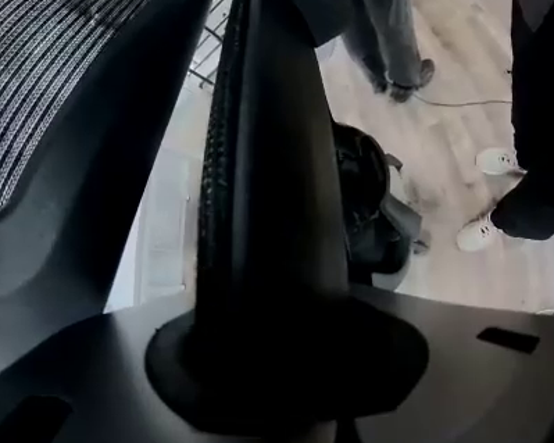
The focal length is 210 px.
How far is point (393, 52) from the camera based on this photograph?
55.4 centimetres

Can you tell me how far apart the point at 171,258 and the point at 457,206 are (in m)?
2.02

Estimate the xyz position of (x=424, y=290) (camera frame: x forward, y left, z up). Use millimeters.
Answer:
(727, -564, -297)

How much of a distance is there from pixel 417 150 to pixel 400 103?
257 millimetres

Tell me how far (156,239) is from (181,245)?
231mm

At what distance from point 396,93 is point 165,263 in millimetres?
2056

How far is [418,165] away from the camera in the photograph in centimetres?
75.7

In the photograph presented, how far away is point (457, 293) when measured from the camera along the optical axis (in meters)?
0.65

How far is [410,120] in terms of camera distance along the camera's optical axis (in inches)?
30.20

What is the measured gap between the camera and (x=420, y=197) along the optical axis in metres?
0.76

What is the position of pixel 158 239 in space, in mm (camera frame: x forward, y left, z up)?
(1754, 1032, -191)

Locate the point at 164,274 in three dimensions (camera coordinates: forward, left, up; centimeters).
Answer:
(172.7, 95.6, -48.2)

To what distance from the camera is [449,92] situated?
64.5cm

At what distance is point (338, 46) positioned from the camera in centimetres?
99.7

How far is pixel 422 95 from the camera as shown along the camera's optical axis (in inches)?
28.37

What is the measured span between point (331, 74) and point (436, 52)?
2.004ft

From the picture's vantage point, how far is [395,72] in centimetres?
64.4

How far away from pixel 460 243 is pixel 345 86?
37.84 inches
